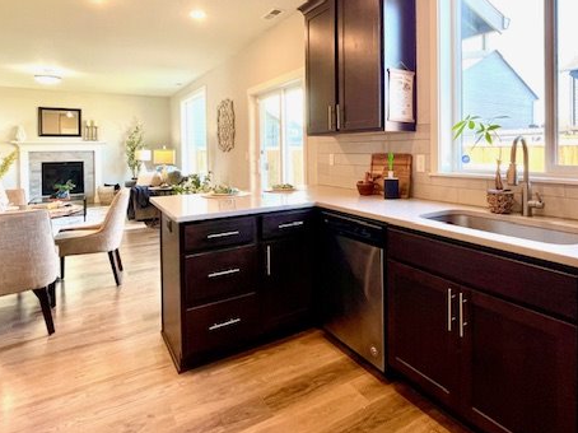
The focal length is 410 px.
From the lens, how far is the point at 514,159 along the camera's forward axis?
1969 millimetres

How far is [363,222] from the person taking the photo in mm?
2168

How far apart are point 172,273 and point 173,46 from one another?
4.08m

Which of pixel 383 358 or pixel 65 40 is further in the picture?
pixel 65 40

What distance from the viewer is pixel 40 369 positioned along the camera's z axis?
2446 mm

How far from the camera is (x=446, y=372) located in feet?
5.67

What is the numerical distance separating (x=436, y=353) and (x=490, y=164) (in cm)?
121

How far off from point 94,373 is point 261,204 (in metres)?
1.30

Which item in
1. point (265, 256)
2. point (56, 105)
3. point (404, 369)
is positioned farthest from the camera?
point (56, 105)

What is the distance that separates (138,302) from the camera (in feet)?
11.3

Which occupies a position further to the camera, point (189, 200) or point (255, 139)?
point (255, 139)

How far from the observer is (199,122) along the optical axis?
8.49 m

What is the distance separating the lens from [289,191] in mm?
3355

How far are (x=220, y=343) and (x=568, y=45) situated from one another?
2398 millimetres

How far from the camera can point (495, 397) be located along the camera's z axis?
59.5 inches

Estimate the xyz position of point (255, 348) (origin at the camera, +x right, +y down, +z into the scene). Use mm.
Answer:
(-199, 802, 2578)

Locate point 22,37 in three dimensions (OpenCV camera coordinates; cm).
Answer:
(-317, -215, 512)

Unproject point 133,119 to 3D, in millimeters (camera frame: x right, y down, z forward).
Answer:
(-3630, -2297, 9913)

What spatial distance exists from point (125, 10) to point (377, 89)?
297 cm

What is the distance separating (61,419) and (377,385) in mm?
1484

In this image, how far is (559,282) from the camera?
1246 millimetres

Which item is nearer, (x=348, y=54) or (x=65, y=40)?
(x=348, y=54)

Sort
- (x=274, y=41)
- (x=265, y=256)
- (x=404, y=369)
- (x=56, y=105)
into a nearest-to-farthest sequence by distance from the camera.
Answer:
(x=404, y=369), (x=265, y=256), (x=274, y=41), (x=56, y=105)
